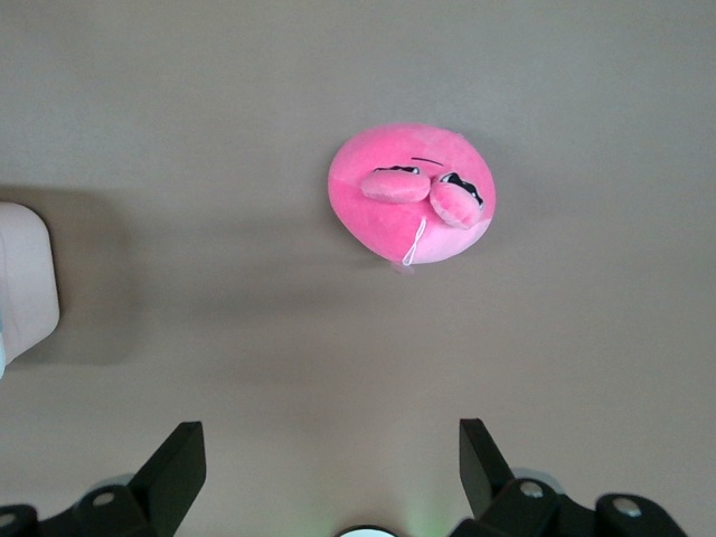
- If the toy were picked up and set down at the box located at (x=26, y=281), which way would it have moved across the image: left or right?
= left
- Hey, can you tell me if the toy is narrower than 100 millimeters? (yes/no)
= no
